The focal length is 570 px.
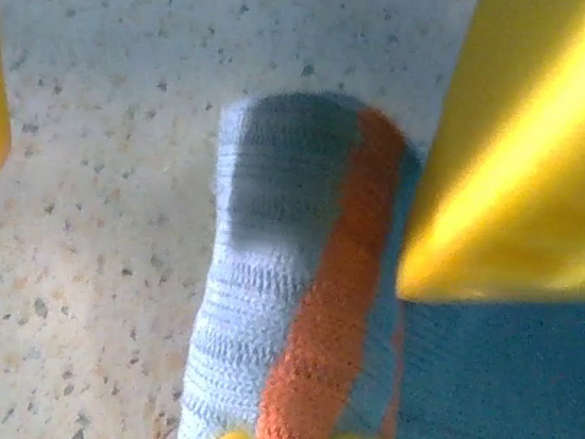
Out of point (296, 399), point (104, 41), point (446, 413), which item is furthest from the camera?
point (104, 41)

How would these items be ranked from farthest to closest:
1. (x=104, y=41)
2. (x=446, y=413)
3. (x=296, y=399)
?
(x=104, y=41)
(x=446, y=413)
(x=296, y=399)

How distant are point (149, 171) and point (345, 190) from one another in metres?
0.07

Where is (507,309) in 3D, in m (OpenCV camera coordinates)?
(0.052, 0.022, 0.136)

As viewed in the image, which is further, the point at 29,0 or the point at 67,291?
the point at 29,0

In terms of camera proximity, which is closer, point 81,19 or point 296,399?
point 296,399

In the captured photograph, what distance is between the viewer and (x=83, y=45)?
0.15 meters

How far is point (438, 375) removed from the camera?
0.423ft

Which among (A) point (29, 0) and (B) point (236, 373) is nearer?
(B) point (236, 373)

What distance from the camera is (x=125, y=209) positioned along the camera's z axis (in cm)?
13.7

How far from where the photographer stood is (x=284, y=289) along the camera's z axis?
8.9 cm

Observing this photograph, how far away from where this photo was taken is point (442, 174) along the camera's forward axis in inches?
3.00

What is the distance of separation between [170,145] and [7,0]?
0.07m

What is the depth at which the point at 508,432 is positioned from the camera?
0.12 metres

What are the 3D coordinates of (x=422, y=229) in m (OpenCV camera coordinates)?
(0.018, 0.001, 0.080)

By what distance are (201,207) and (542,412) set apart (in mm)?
93

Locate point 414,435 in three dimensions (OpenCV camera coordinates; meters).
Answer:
(0.027, 0.048, 0.123)

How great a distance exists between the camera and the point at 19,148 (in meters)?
0.14

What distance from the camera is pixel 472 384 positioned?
0.423 ft

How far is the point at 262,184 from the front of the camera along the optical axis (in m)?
0.10

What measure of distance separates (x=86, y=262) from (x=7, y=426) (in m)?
0.04

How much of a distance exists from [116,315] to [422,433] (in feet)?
0.24
